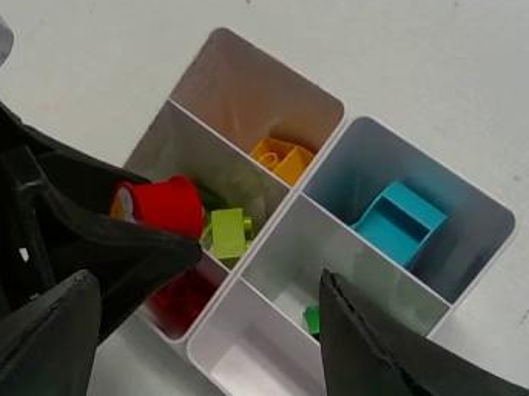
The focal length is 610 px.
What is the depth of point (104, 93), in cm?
49.7
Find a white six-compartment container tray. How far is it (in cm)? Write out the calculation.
Pixel: (235, 99)
Edges: (198, 369), (372, 119)
Span in pixels = √((372 − 198)² + (369 − 119)²) = 305 px
Physical span ≈ 17.9 cm
Depth = focal length × physical span / span in pixels = 610 × 17.9 / 305 = 35.8 cm
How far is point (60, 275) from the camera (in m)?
0.22
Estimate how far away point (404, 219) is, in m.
0.30
